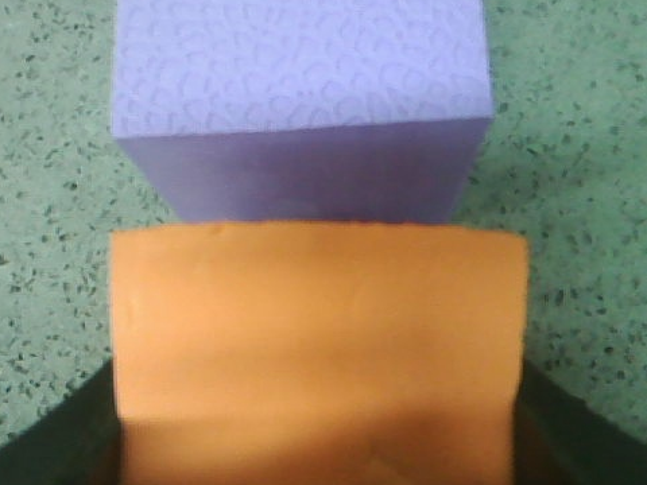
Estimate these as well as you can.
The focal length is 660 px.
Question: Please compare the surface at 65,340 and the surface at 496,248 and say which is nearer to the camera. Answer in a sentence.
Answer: The surface at 496,248 is closer to the camera.

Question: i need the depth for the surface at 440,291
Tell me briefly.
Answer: About 8.7 centimeters from the camera.

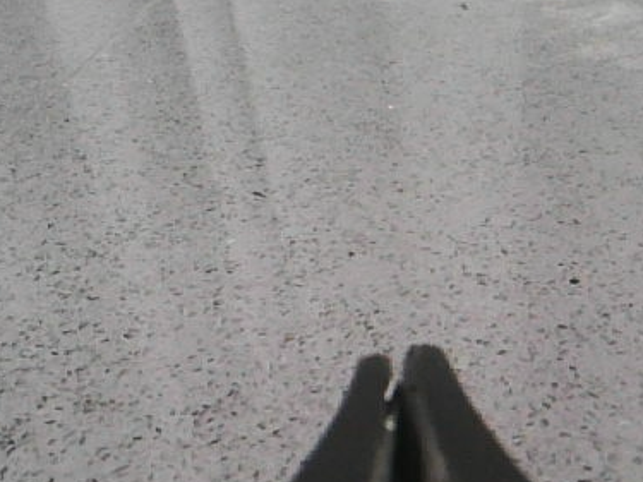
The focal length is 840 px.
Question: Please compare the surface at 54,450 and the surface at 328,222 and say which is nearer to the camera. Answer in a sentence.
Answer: The surface at 54,450 is closer to the camera.

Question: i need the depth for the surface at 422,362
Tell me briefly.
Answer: About 10.9 centimeters from the camera.

